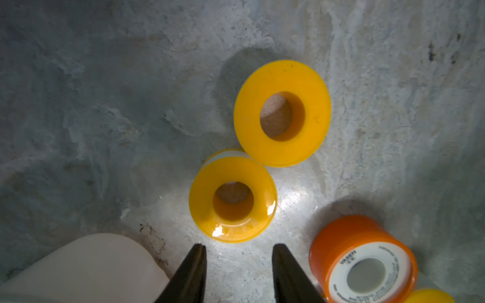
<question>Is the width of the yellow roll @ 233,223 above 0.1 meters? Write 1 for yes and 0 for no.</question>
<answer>0</answer>
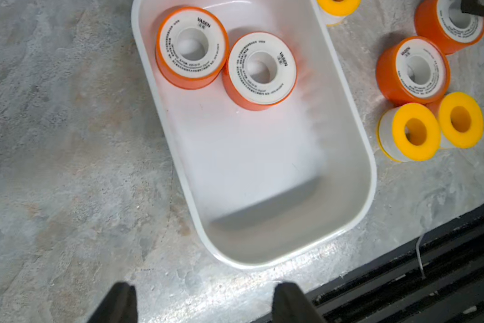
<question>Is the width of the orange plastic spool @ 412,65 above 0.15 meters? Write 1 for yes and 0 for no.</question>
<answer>0</answer>
